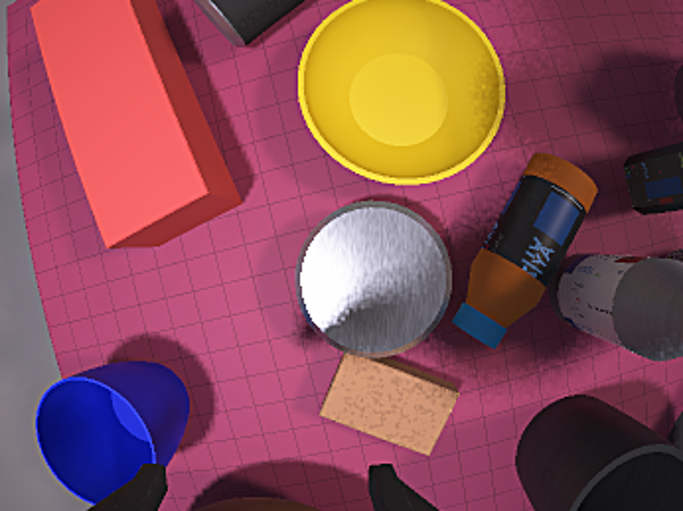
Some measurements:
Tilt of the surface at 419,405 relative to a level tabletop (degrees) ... 0
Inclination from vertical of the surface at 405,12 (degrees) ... 32
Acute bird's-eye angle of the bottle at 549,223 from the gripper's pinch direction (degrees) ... 59
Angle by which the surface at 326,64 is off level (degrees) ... 52
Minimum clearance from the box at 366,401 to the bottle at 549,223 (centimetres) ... 3.3
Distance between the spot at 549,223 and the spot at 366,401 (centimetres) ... 14.2
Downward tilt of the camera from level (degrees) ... 87
